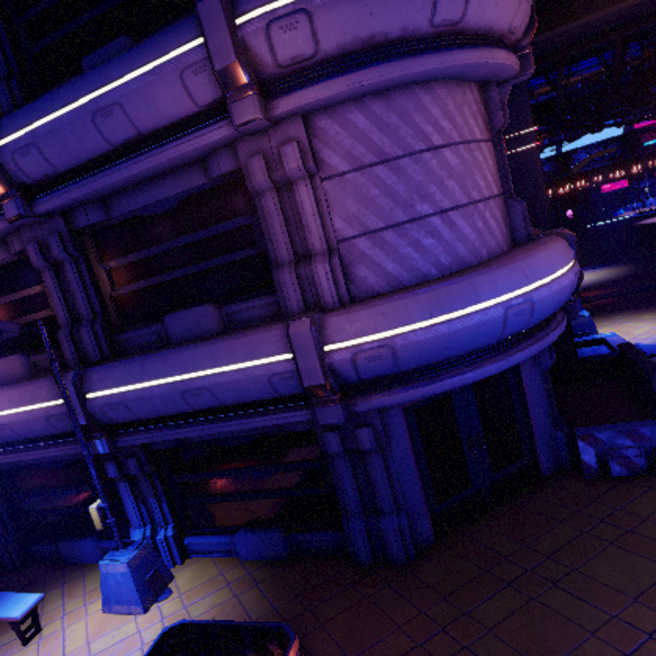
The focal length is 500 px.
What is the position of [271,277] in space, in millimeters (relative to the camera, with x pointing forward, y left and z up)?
(8907, 1051, 887)

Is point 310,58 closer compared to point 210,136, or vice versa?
point 310,58

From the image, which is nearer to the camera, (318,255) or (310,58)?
(310,58)

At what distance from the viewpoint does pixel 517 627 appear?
709cm

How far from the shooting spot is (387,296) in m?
7.84

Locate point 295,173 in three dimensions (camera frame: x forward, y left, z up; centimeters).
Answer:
(783, 55, 240)

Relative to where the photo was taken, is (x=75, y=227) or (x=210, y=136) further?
(x=75, y=227)

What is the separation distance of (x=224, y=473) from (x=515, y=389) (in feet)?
19.9

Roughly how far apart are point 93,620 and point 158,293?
21.3 feet

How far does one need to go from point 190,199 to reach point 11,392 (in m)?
5.47

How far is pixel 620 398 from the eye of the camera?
13436 millimetres

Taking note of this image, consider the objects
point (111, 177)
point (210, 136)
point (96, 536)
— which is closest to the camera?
point (210, 136)

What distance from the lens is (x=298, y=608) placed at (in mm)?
8334

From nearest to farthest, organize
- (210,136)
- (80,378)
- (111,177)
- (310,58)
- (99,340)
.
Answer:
1. (310,58)
2. (210,136)
3. (111,177)
4. (80,378)
5. (99,340)

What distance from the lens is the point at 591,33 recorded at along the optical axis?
15.3 m

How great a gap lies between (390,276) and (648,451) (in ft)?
20.0

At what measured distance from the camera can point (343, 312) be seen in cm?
768

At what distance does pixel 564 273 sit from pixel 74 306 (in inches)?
359

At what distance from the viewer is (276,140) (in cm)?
784

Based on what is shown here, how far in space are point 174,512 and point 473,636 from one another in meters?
6.36

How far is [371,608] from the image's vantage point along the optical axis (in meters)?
7.99

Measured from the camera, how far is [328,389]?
7702 mm

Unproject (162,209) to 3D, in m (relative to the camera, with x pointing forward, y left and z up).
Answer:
(9.01, 3.09, 2.19)
